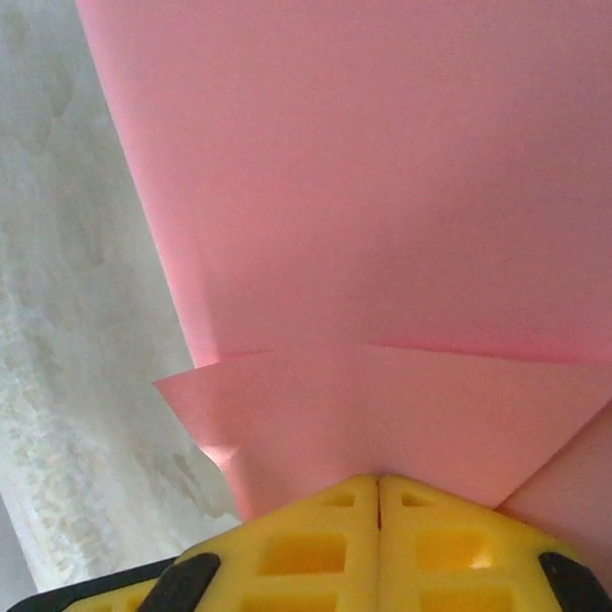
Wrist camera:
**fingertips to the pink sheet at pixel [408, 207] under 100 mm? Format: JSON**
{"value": true}

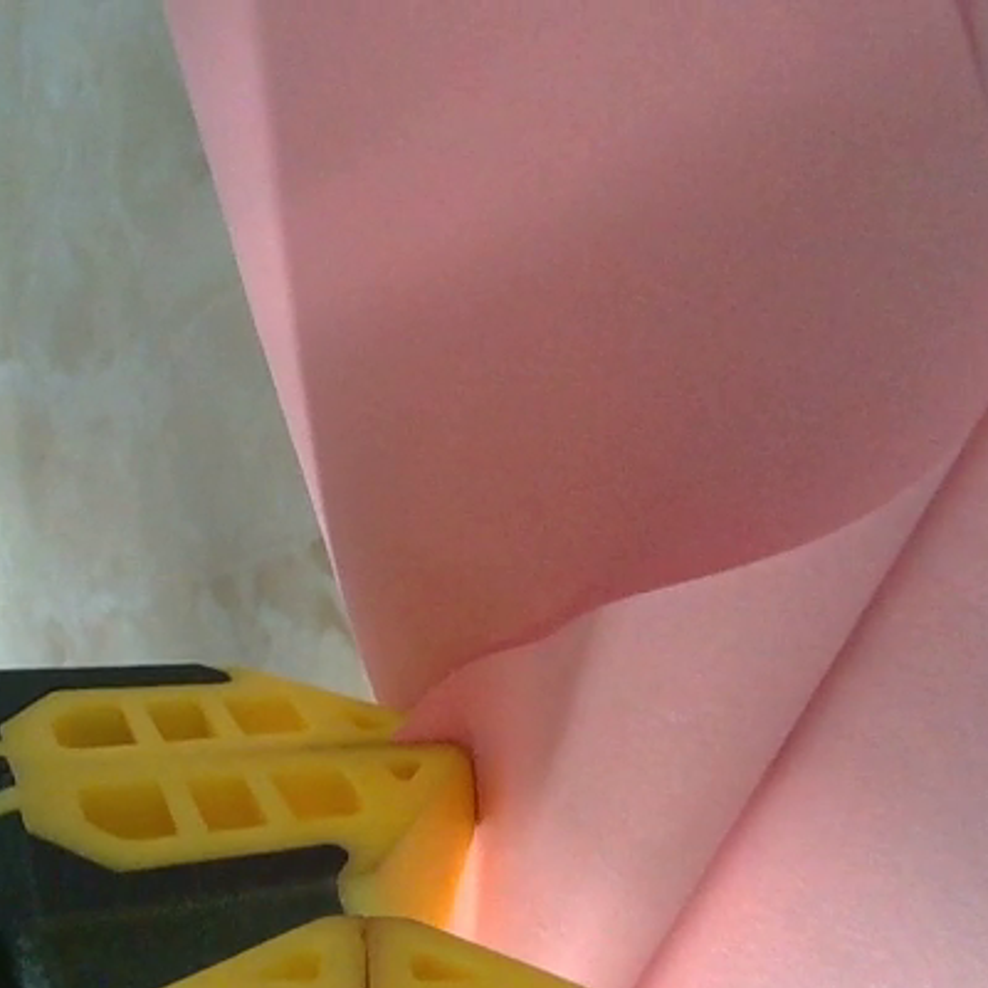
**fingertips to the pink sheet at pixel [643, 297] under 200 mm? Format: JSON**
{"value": true}

